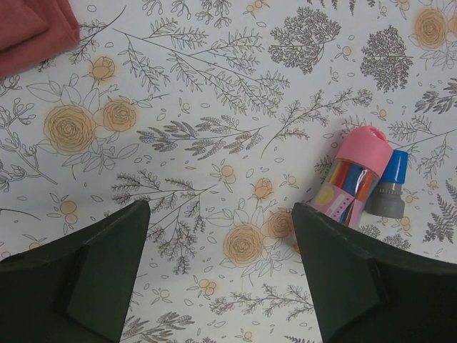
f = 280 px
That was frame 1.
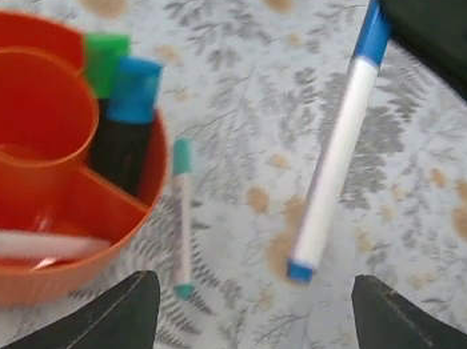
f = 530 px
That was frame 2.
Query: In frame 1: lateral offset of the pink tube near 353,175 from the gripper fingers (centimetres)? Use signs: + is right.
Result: +11.4
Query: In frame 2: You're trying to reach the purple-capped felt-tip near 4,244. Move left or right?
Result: left
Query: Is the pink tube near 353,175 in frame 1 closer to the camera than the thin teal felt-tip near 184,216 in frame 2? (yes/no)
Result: yes
